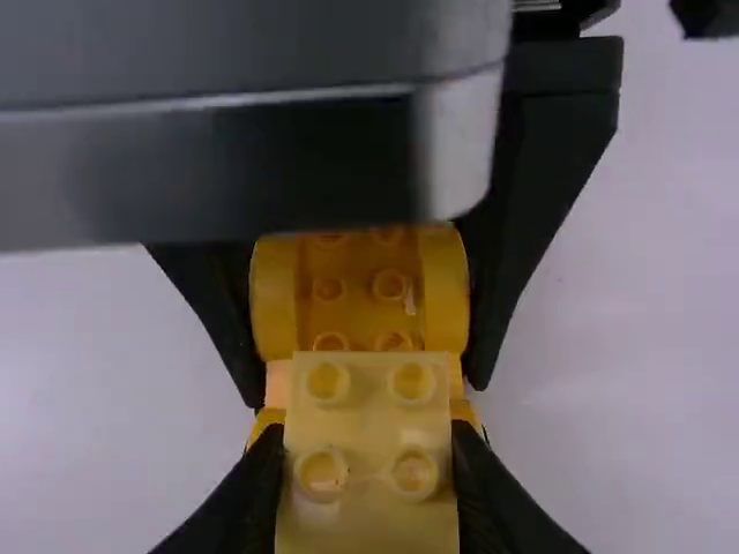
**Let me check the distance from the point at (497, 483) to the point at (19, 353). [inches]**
Approximately 6.0 inches.

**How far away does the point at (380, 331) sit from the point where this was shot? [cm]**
Approximately 10.1 centimetres.

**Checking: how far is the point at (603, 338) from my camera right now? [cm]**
Approximately 14.2 centimetres.

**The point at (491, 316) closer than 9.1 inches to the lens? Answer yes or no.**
Yes.

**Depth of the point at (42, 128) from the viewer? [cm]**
Approximately 3.2 centimetres.

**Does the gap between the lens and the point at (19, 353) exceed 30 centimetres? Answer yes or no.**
No.

